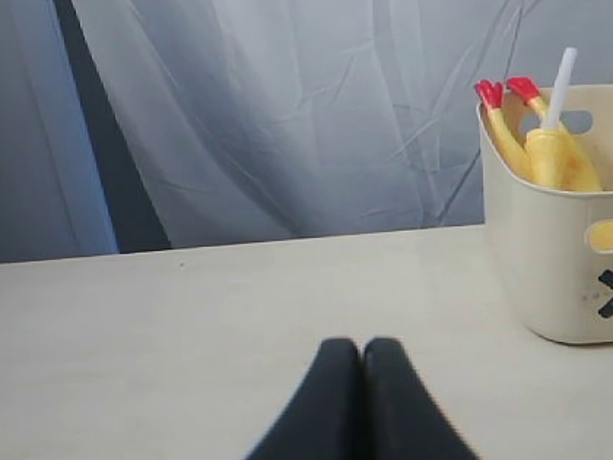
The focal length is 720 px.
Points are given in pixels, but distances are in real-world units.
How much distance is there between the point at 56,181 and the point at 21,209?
78 mm

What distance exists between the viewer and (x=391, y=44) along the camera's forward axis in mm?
832

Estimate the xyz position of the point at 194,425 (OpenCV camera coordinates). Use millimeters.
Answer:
(-82, 145, 551)

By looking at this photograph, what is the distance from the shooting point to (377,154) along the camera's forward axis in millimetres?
915

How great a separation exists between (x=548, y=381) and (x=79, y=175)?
813 millimetres

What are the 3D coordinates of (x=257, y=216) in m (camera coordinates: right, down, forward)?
(-0.072, -0.020, 1.063)

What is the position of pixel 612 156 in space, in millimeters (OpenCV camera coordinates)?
(317, -75, 725)

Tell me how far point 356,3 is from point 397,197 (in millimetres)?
263

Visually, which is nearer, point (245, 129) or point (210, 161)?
point (245, 129)

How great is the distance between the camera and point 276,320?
2.157 ft

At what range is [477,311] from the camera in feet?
2.08

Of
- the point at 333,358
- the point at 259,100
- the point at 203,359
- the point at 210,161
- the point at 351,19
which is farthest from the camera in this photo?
the point at 210,161

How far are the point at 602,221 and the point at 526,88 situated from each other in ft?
0.79

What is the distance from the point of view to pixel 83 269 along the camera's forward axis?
779 millimetres

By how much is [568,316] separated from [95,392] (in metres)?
0.38

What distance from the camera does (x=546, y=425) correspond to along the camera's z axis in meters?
0.51

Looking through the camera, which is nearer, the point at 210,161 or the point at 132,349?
the point at 132,349

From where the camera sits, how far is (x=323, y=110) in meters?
0.89

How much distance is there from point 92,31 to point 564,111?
23.29 inches

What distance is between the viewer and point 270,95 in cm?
89.5

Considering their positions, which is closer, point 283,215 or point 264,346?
point 264,346

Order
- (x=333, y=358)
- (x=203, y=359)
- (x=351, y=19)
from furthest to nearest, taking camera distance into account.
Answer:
1. (x=351, y=19)
2. (x=203, y=359)
3. (x=333, y=358)

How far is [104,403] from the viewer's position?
0.58 meters
